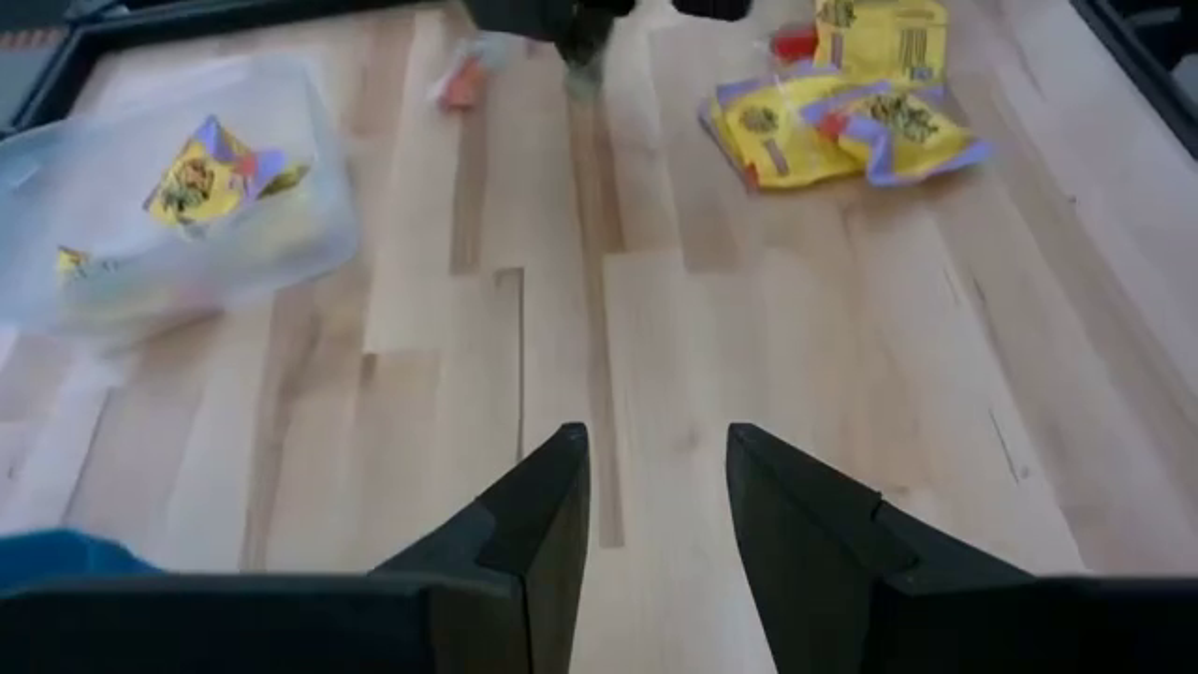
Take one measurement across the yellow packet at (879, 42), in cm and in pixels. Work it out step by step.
True span ≈ 7.5 cm
Endpoints: (818, 42), (946, 42)
Apparent span = 946 - 818 = 128 px
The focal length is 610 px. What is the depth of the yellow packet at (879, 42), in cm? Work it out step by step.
Distance from the camera = focal length × true span / apparent span = 610 × 7.5 / 128 = 35.7 cm
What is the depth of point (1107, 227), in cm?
30.3
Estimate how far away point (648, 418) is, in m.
0.28
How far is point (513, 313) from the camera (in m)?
0.32
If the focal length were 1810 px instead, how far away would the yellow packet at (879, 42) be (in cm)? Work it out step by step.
Distance from the camera = focal length × true span / apparent span = 1810 × 7.5 / 128 = 106.1 cm
